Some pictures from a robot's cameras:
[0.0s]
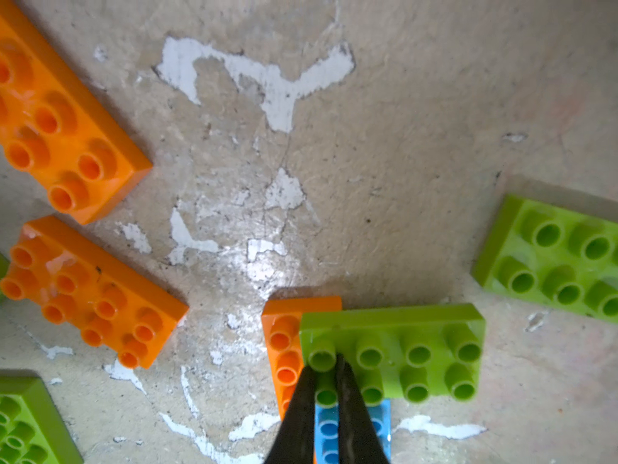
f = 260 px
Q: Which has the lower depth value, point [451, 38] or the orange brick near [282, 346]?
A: point [451, 38]
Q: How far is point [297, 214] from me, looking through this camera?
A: 9.8 cm
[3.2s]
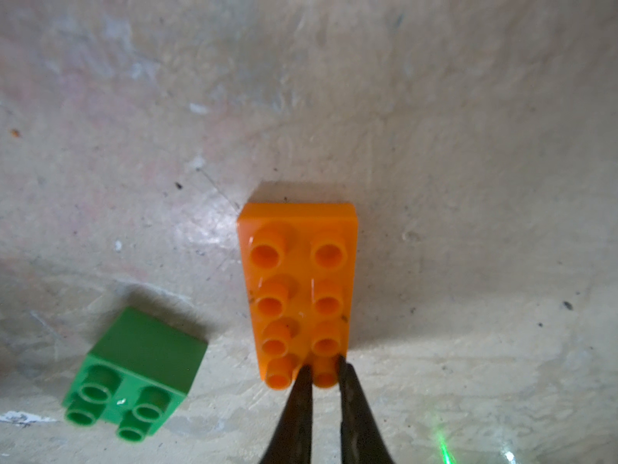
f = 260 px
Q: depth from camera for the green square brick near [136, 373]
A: 8.6 cm
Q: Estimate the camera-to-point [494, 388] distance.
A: 11.4 cm
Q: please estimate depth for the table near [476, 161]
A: 6.8 cm
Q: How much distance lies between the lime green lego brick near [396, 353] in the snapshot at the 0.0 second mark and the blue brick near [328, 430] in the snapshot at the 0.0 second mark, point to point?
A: 4.2 cm
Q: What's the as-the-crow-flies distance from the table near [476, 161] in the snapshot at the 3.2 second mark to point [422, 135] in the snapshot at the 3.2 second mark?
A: 1.7 cm
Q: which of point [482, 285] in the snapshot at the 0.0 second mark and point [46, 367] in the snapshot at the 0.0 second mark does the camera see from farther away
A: point [46, 367] in the snapshot at the 0.0 second mark
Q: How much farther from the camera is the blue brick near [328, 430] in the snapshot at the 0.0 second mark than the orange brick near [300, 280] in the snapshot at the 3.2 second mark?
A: 2.7 cm
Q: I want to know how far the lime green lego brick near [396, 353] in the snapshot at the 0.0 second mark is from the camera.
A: 9.1 cm
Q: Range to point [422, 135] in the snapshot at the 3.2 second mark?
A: 6.6 cm
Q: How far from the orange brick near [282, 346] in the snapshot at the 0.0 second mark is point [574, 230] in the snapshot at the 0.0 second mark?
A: 10.6 cm
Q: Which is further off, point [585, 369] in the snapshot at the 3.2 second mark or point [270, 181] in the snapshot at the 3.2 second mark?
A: point [585, 369] in the snapshot at the 3.2 second mark
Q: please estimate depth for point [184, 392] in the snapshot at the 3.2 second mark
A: 9.0 cm
